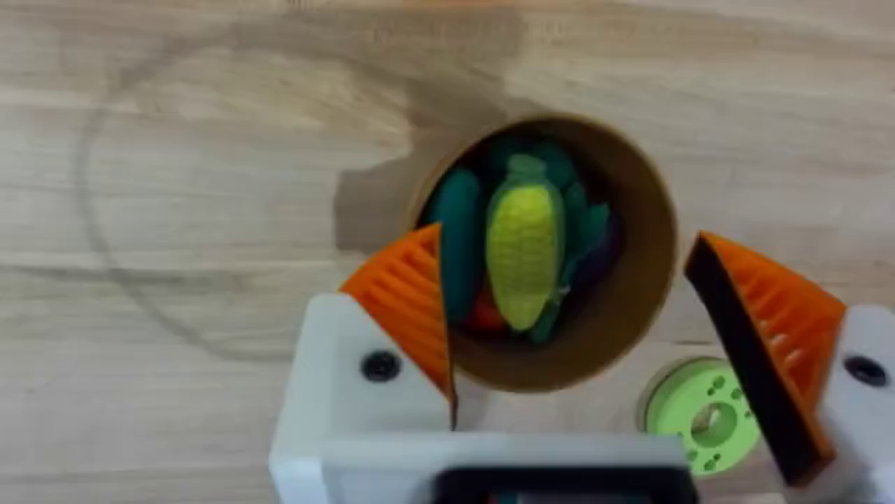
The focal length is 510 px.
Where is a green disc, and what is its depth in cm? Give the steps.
Location: (697, 406)
Opposite edges: (664, 378), (748, 452)
Span in pixels = √((748 - 664)² + (452 - 378)²) = 112 px
Physical span ≈ 8.5 cm
Distance from the camera = focal length · physical span / span in pixels = 510 · 8.5 / 112 = 38.7 cm
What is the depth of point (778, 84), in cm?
36.7
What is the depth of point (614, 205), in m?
0.292
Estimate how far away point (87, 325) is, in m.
0.311
